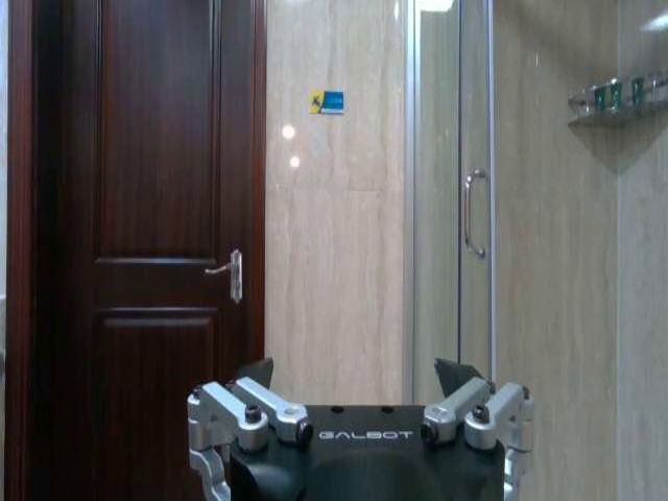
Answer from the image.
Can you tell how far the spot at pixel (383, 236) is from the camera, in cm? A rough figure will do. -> Depth: 125 cm.
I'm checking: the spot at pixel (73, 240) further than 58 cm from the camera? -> yes
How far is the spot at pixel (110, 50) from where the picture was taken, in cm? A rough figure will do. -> About 124 cm.
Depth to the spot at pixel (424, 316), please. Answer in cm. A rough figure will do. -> Around 123 cm.
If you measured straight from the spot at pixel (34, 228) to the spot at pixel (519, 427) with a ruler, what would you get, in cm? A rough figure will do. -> About 144 cm apart.
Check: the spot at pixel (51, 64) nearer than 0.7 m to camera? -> no
